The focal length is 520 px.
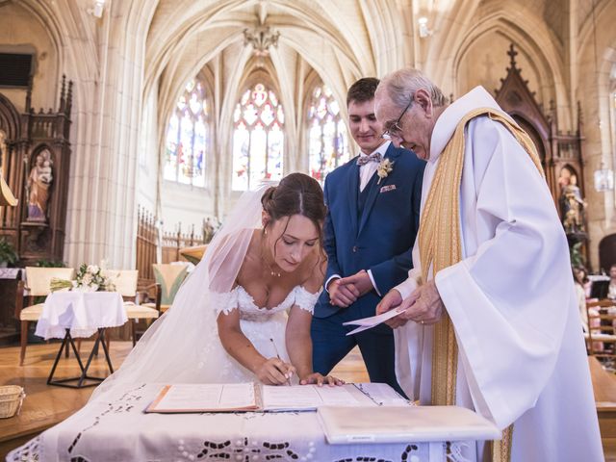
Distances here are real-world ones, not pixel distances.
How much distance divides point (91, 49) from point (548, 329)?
11.6m

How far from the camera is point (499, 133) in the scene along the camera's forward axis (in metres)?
1.67

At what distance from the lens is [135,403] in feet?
4.04

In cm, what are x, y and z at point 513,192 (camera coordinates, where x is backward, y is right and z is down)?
(-154, 61, -11)

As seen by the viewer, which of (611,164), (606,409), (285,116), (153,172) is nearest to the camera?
(606,409)

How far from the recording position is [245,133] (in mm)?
21656

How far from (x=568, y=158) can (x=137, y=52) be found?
10.4m

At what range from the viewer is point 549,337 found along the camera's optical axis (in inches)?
56.2

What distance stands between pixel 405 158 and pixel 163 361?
4.64 feet

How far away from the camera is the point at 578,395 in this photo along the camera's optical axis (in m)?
1.56

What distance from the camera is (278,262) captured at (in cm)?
204

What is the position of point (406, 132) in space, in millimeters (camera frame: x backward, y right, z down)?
(-1889, 357, -357)

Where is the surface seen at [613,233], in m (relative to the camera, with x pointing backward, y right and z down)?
(-11.74, 6.88, 0.05)

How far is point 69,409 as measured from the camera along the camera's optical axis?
12.6ft

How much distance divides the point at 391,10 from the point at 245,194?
35.1ft

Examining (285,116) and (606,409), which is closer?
(606,409)

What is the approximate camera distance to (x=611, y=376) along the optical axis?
15.6 ft

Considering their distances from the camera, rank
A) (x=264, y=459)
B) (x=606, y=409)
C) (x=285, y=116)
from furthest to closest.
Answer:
(x=285, y=116), (x=606, y=409), (x=264, y=459)

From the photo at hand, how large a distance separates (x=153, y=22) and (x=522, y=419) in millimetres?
14576

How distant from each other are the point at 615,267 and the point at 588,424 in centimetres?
905

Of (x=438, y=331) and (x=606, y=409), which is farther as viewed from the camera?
(x=606, y=409)

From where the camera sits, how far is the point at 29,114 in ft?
34.1

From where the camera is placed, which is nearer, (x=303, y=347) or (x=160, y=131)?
(x=303, y=347)
